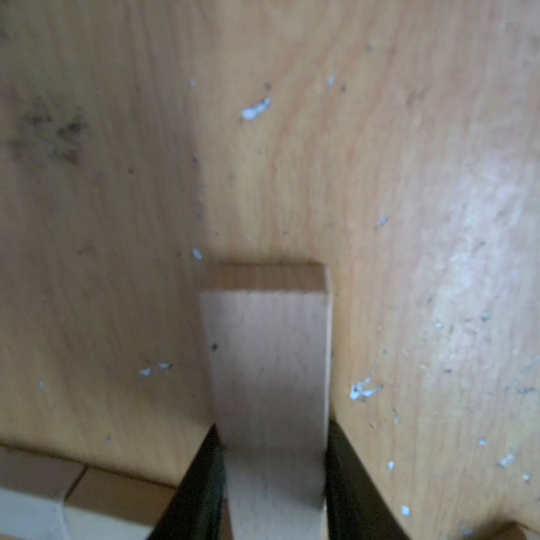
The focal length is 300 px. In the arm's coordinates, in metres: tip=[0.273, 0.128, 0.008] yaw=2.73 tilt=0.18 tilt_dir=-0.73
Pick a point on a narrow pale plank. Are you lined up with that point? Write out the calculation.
Narrow pale plank: at (279, 486)
Going straight down, the gripper lands at: (269, 439)
Error right in the image ≈ 0.005 m
Error up in the image ≈ -0.001 m
Image right, in the arm's axes = (cos(yaw), sin(yaw)) = (cos(2.73), sin(2.73)) = (-0.916, 0.400)
Image up, in the arm's axes = (-sin(yaw), cos(yaw)) = (-0.400, -0.916)
Move = error right * image right + error up * image up = 0.005 * (-0.916, 0.400) + (-0.001) * (-0.400, -0.916) = (-0.004, 0.003) m
Target = tip + move = (0.273, 0.128) + (-0.004, 0.003) = (0.269, 0.131) m
Distance to move = sqrt((-0.004)^2 + 0.003^2) = 0.005 m
Lined up (within 0.02 m)? 0.005 < 0.02, so yes
